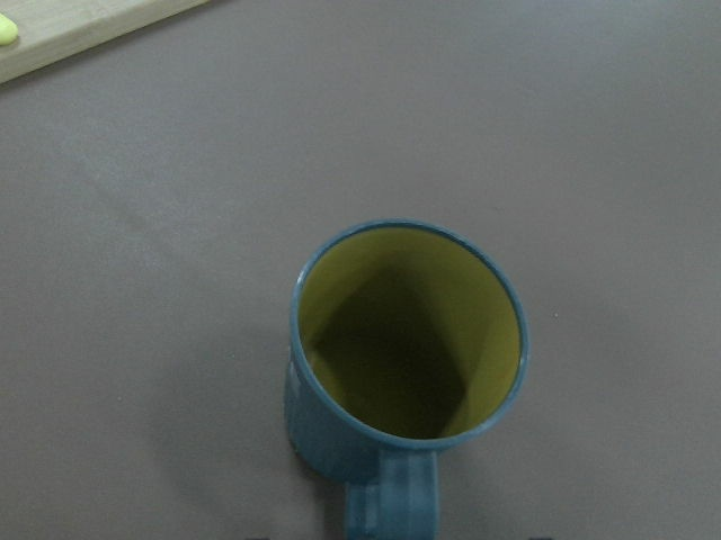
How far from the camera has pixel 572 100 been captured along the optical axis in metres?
0.41

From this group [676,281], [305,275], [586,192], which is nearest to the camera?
[305,275]

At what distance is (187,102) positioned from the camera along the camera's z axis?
338 mm

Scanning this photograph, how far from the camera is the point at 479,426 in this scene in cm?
15.9

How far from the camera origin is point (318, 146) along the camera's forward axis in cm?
33.8

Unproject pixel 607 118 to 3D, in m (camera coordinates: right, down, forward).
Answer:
(0.192, -0.121, 0.407)

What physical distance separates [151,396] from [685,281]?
321 mm

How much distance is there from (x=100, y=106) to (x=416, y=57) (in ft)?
0.75

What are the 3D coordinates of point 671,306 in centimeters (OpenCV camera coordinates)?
(19.1, 2.1, 32.1)

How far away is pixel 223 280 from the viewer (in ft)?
0.91

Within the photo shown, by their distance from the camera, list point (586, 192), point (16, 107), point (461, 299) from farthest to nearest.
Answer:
point (586, 192), point (16, 107), point (461, 299)

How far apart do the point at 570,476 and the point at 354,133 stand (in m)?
0.24

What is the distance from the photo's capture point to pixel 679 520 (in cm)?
25.3

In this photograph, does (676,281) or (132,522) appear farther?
(676,281)

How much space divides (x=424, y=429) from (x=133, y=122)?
249mm

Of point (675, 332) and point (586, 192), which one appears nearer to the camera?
point (675, 332)

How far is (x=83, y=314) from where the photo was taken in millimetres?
253

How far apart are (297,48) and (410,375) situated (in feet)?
0.85

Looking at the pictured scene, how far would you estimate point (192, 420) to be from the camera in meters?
0.24

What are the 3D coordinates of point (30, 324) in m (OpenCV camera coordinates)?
(-0.156, 0.024, 0.246)

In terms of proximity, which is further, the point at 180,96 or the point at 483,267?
the point at 180,96

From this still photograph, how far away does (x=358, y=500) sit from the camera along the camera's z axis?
214 mm

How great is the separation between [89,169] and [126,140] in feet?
0.10
